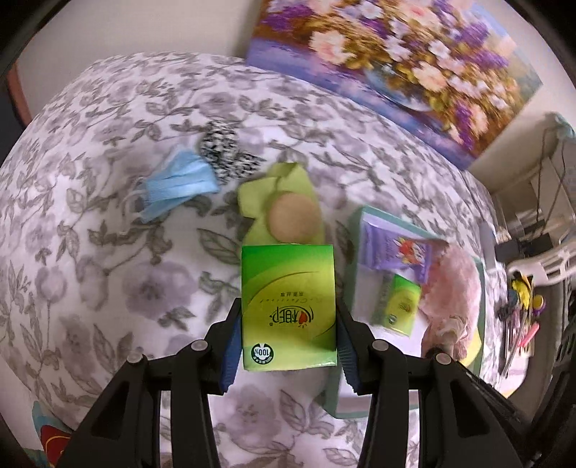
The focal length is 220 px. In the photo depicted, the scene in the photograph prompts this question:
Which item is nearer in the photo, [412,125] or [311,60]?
[311,60]

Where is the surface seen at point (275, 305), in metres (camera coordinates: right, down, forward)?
(-0.005, 0.027, 0.101)

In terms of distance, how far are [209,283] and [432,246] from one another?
0.954 feet

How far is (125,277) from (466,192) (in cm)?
67.1

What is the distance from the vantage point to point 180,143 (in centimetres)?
23.0

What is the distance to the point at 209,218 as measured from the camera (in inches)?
8.79

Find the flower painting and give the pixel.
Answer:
(392, 68)

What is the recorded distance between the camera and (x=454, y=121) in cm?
33.1

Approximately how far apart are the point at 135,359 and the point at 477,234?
581mm

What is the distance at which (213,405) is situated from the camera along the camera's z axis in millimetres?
164

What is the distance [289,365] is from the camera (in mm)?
96

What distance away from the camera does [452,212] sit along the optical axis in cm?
34.9

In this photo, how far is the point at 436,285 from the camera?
24.3cm

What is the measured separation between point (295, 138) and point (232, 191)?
0.124 metres

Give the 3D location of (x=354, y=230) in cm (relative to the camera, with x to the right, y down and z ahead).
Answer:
(7.7, -2.0, 24.6)

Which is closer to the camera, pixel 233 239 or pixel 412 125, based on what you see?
pixel 233 239

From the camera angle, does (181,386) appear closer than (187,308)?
Yes

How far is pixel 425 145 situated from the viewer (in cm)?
40.3
